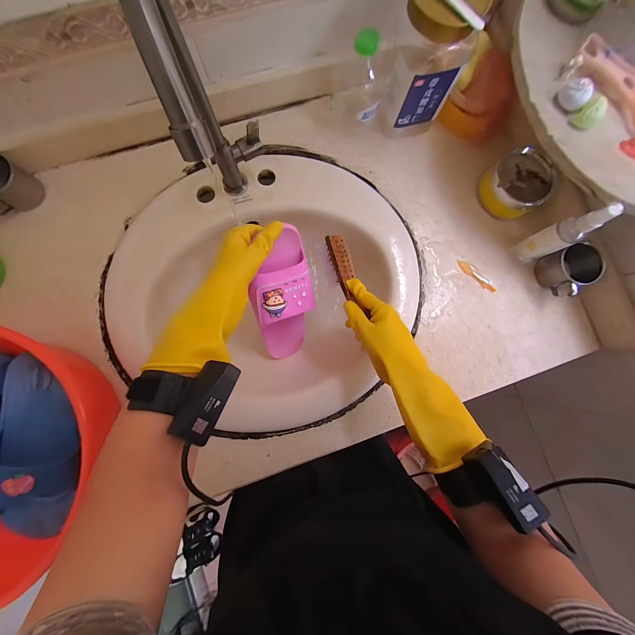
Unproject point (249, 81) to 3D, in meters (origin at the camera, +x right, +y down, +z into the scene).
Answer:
(-0.112, -0.386, 0.443)

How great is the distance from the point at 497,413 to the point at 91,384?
3.156 feet

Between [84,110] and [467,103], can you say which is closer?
[84,110]

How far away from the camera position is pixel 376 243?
44.9 centimetres

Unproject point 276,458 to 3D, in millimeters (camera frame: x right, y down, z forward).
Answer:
(-64, 218, 417)

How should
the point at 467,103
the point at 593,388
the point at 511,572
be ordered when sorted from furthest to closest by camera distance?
the point at 593,388
the point at 467,103
the point at 511,572

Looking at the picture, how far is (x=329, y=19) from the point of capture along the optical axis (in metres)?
0.398

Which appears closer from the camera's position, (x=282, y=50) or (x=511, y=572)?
(x=511, y=572)

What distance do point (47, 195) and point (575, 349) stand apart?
918 mm

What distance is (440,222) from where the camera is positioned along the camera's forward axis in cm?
47.5

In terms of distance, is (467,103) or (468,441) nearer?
(468,441)

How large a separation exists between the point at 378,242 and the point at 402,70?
236 millimetres

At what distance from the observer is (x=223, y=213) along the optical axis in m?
0.445

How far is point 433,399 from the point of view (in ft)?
1.007

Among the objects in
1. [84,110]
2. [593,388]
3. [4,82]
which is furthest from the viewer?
[593,388]

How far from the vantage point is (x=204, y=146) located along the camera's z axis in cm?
17.3

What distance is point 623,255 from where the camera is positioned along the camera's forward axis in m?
0.402

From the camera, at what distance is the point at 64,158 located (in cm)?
44.2

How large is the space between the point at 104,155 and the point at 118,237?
0.466ft

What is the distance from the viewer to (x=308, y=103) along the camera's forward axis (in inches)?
19.05

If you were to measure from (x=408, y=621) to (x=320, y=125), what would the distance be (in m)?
0.706

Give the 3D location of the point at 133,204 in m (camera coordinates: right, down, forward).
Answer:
(-0.310, -0.191, 0.455)

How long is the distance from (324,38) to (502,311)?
1.700ft
